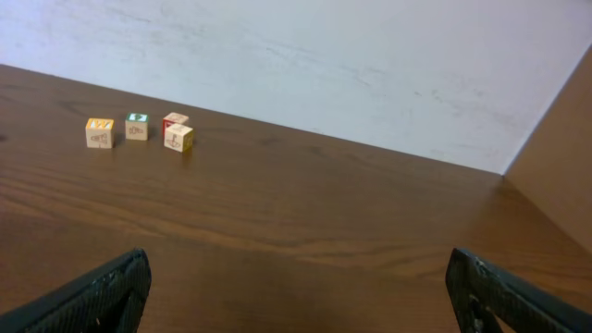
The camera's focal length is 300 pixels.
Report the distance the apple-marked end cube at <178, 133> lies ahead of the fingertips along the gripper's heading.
roughly 34.7 centimeters
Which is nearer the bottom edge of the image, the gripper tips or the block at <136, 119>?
the gripper tips
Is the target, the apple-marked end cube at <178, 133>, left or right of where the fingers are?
left
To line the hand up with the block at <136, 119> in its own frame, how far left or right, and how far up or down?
23.2 centimeters to the left / 5.0 centimeters down
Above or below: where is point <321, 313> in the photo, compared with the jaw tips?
below
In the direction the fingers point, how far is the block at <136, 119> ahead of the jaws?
roughly 35.1 centimeters
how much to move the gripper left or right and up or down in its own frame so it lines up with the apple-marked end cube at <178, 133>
17.2 centimeters to the left / 7.0 centimeters down
